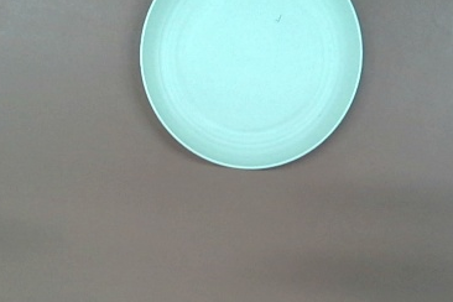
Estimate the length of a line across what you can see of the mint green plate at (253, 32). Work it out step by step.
Physical size: about 22.6 cm
Edge pixels: (140, 54), (362, 54)
Size in the image = 362 - 140 = 222 px
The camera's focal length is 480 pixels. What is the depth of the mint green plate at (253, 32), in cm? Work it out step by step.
Distance = focal length * physical size / size in the image = 480 * 22.6 / 222 = 48.9 cm
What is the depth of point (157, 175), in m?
0.54
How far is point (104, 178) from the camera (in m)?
0.54
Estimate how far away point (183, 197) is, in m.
0.55
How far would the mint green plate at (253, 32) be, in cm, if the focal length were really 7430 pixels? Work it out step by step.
Distance = focal length * physical size / size in the image = 7430 * 22.6 / 222 = 756.4 cm
